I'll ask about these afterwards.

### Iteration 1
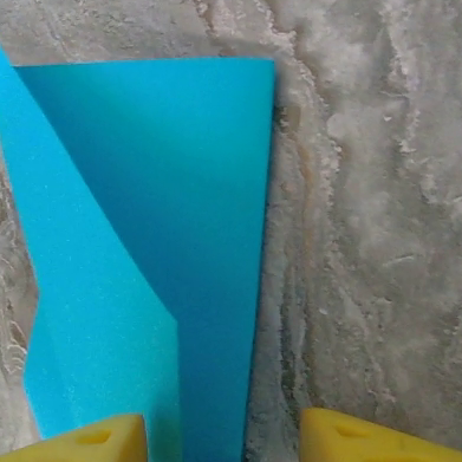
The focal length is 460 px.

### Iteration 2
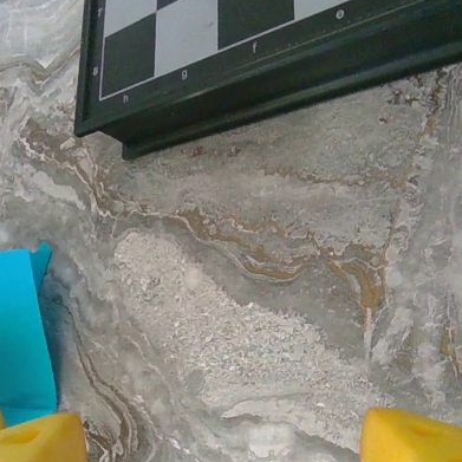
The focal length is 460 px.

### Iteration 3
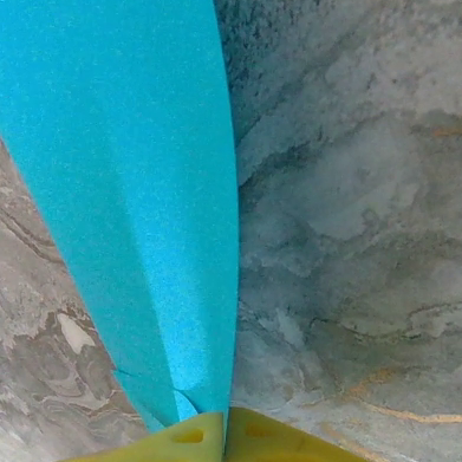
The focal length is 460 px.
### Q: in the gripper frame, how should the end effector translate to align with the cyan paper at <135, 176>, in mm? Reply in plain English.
20 millimeters to the left and 44 millimeters up, roughly.

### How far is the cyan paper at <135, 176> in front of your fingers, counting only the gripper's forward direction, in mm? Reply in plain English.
Close to 35 millimeters.

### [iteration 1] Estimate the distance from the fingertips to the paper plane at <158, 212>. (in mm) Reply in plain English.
About 62 millimeters straight-line.

